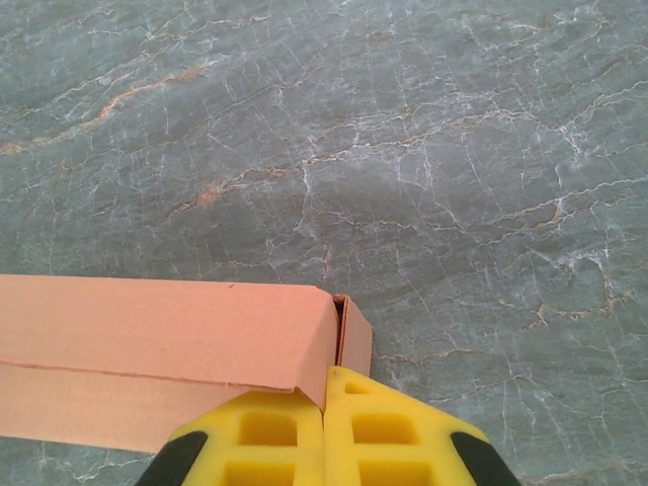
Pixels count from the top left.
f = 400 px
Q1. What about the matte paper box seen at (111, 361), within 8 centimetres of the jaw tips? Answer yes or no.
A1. yes

